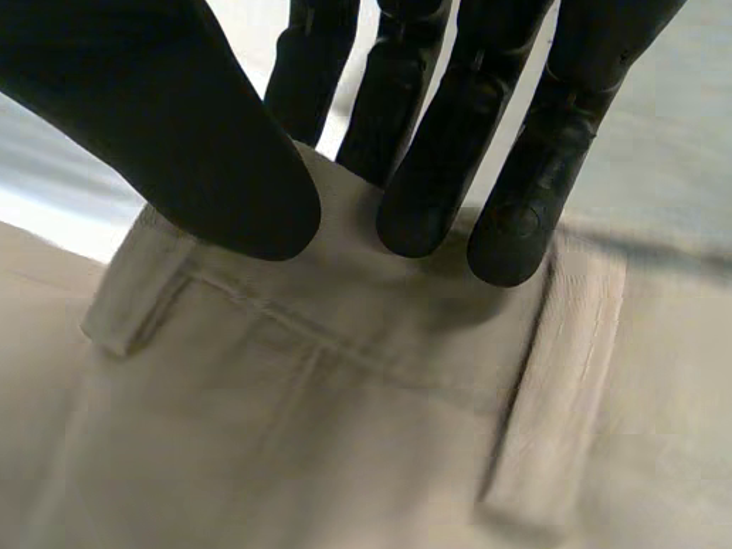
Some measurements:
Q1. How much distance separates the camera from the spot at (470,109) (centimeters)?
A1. 12.0cm.

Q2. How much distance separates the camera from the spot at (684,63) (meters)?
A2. 0.608m.

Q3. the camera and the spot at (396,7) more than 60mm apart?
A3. Yes.

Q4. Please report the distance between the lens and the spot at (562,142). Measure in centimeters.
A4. 11.4cm.

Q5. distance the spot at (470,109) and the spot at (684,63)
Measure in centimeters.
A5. 61.0cm.

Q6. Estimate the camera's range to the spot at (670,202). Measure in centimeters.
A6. 59.6cm.

